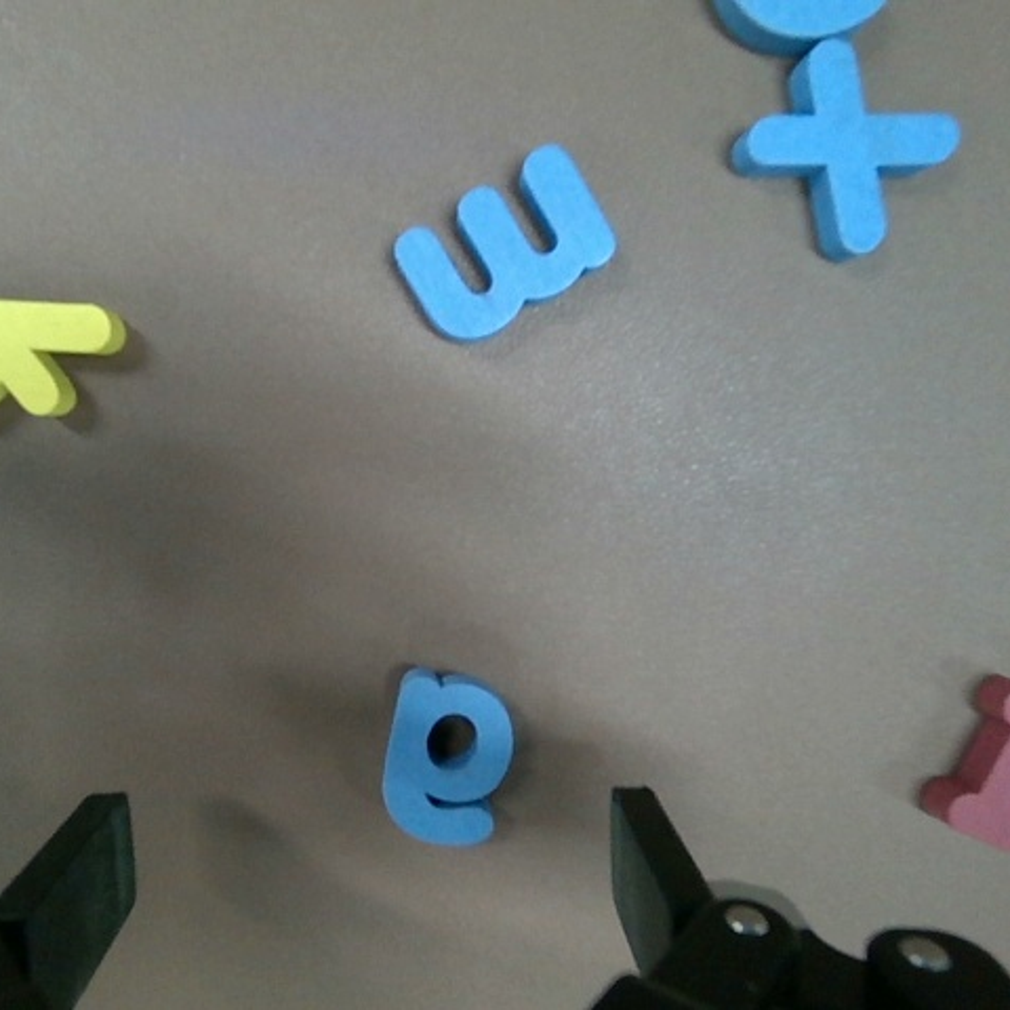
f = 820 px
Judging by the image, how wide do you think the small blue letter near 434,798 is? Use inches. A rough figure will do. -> 1 inch.
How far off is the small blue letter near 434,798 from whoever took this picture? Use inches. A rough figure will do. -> 6 inches.
